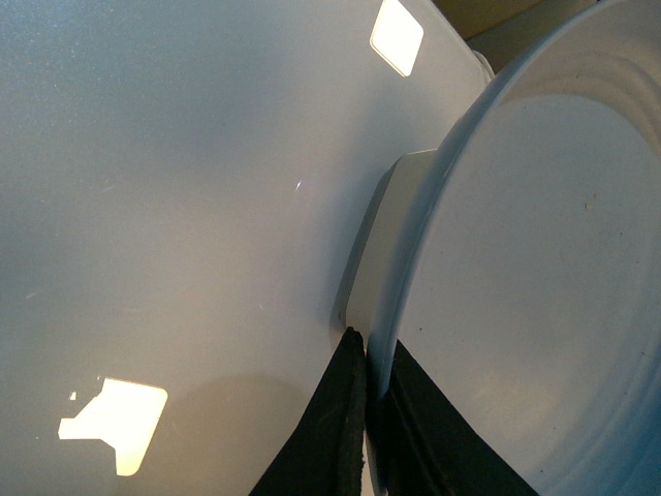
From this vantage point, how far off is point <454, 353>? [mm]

About 128 millimeters

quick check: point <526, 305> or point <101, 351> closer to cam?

Point <526, 305>

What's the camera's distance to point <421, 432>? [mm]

About 68 millimeters

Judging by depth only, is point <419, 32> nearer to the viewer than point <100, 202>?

Nope

